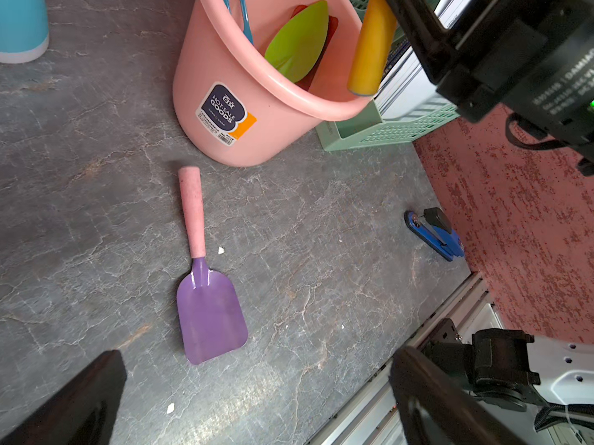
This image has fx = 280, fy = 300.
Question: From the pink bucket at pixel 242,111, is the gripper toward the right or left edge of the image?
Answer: right

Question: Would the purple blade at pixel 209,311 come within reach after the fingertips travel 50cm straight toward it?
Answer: yes

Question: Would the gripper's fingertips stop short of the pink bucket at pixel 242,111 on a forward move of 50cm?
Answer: no

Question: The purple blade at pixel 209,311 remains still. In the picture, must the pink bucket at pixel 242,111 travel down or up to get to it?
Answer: down

